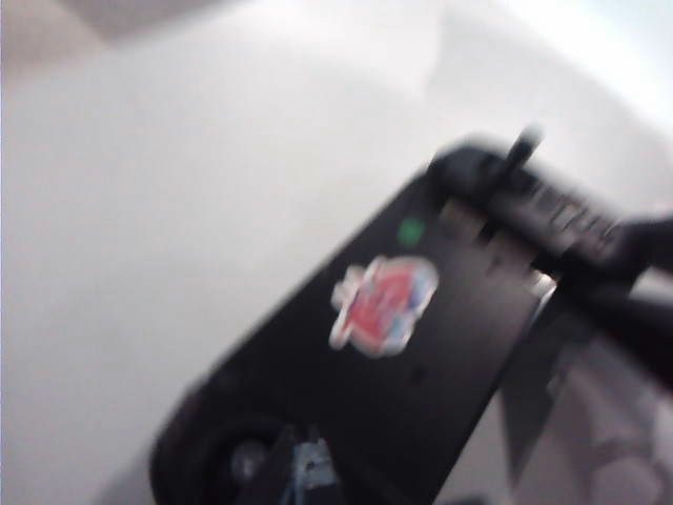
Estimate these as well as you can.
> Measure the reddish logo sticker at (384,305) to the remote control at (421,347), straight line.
Roughly 2 centimeters in a straight line.
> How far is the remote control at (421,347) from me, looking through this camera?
18 centimeters from the camera.
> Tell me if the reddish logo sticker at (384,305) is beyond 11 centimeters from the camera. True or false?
True
